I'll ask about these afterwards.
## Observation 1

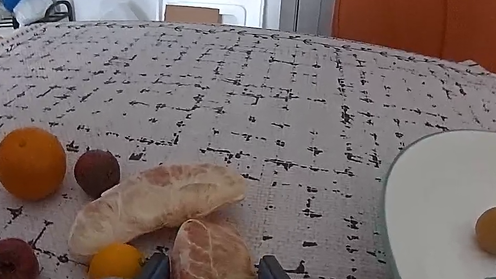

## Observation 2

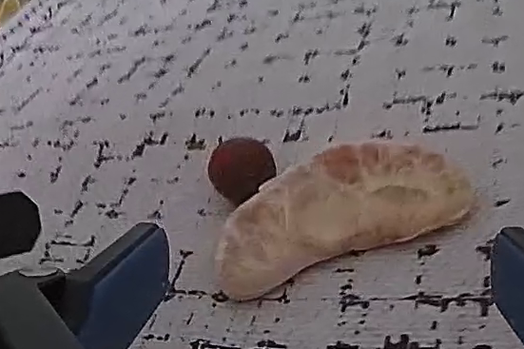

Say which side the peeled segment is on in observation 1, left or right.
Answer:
Left
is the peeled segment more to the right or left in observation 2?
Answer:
Right
